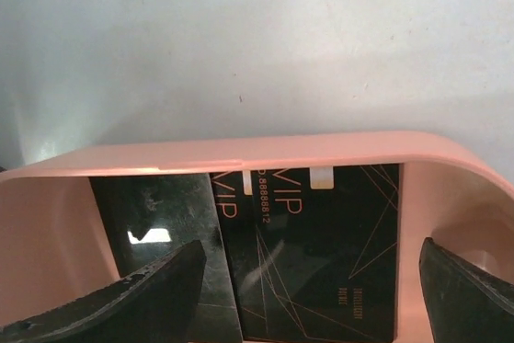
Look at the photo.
> From the fingertips, how far forward (along the gripper axis) is the black VIP card seen at 309,234?
8 millimetres.
